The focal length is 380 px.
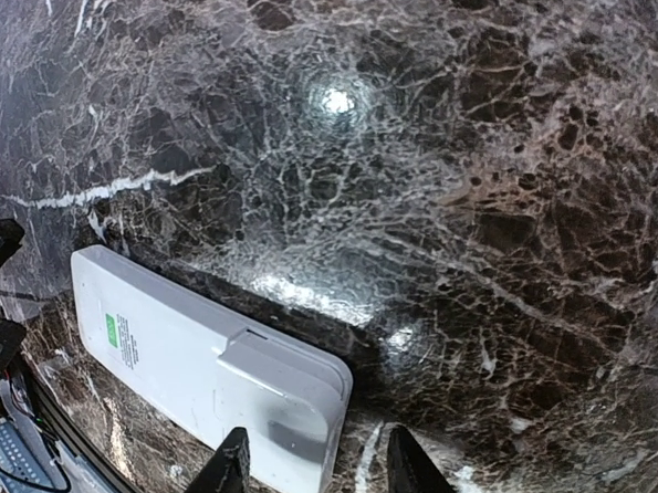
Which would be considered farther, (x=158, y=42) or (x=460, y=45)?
(x=158, y=42)

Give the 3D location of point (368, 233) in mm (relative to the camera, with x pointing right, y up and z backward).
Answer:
(10, 3, -96)

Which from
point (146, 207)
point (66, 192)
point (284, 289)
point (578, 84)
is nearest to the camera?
point (578, 84)

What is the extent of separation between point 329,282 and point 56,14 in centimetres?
22.7

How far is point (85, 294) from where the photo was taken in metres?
0.14

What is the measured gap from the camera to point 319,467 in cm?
9.5

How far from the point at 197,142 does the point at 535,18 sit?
0.345ft

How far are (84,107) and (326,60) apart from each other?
0.13 meters

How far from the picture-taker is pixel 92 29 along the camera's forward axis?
0.458 ft

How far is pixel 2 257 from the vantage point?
167 millimetres

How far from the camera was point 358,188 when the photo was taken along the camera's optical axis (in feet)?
0.31

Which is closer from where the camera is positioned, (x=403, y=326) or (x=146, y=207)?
(x=403, y=326)

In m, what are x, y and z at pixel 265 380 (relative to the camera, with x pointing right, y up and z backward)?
(-0.016, -0.035, -0.094)

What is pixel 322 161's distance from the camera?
9.8cm

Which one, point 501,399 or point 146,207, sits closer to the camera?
point 501,399

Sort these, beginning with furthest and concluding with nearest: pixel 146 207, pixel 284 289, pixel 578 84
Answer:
pixel 146 207 > pixel 284 289 > pixel 578 84

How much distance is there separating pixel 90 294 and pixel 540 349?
16.7 cm

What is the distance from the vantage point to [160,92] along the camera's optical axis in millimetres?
122

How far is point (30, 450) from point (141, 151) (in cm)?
70.0

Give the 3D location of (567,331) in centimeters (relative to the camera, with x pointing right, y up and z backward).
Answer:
(5.7, -2.0, -7.7)

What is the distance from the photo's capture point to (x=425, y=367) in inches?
3.76

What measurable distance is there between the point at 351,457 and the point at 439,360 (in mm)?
50

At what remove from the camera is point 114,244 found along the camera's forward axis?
0.505 feet
